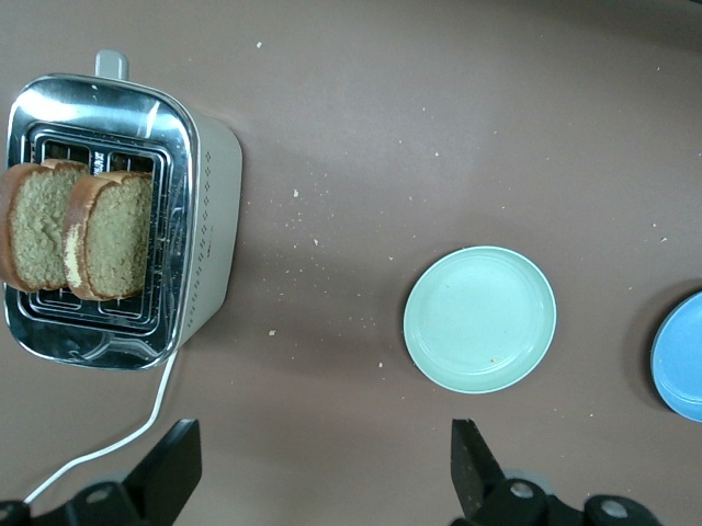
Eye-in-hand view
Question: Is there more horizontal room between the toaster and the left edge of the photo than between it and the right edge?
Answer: No

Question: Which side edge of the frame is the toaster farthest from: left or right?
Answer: Right

